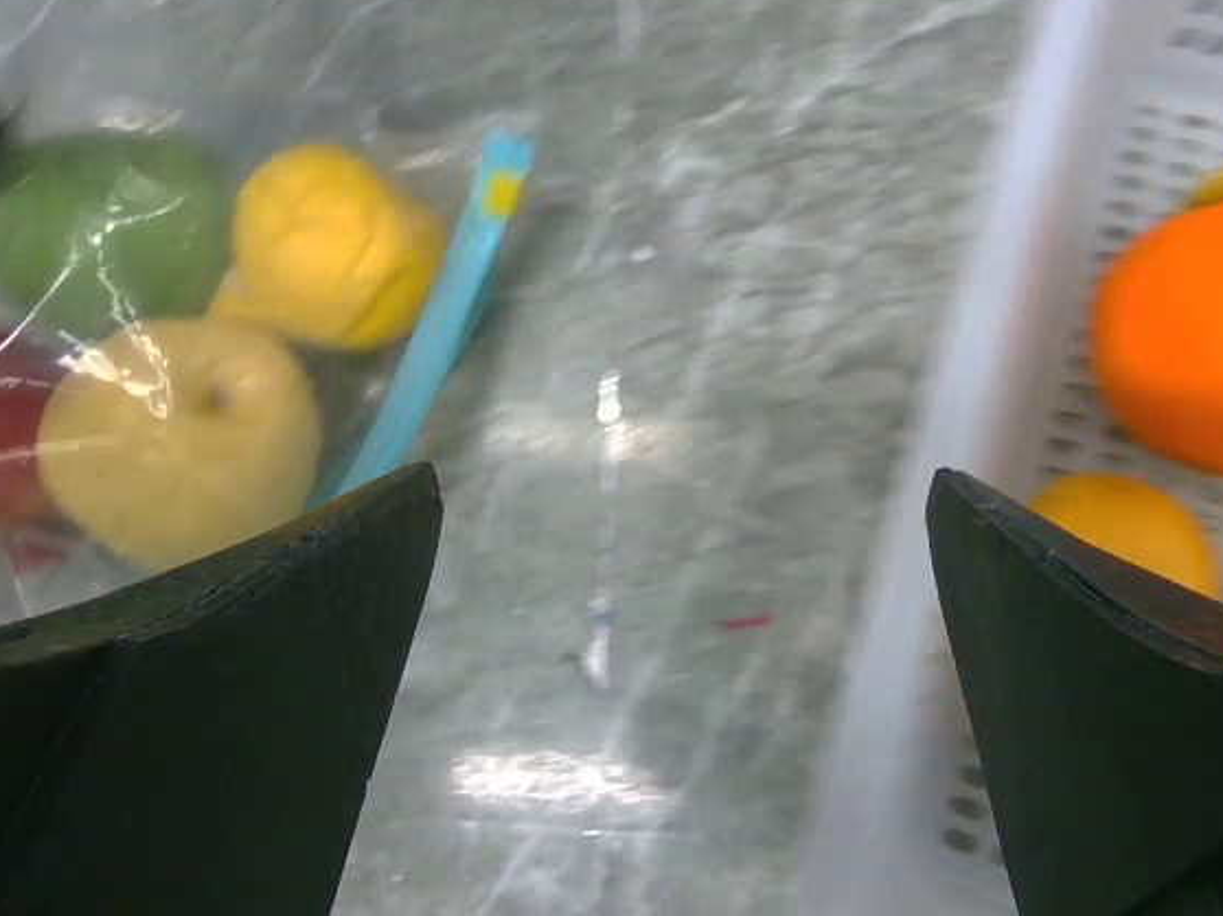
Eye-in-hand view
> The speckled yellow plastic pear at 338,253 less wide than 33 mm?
no
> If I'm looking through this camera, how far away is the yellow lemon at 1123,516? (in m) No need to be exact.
0.22 m
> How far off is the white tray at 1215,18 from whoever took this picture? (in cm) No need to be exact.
30 cm
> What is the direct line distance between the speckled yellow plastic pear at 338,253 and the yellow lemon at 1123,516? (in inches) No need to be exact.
9 in
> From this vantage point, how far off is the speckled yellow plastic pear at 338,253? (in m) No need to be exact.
0.26 m
